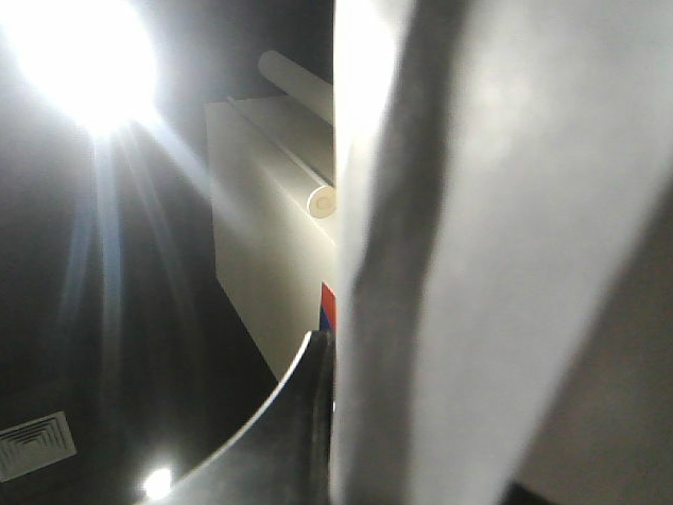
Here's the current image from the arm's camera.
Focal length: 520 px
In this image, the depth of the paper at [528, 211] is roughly 6.7 centimetres.
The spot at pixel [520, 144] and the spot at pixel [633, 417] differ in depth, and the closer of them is the spot at pixel [520, 144].
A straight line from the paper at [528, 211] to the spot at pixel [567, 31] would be 2.2 centimetres long.
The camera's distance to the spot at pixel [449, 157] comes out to 7.7 centimetres.
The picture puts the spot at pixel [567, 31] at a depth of 6.2 centimetres.
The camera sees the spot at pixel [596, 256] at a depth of 6.7 centimetres.
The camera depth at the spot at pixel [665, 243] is 9.2 centimetres.
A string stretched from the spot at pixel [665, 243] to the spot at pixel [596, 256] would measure 3.5 centimetres.
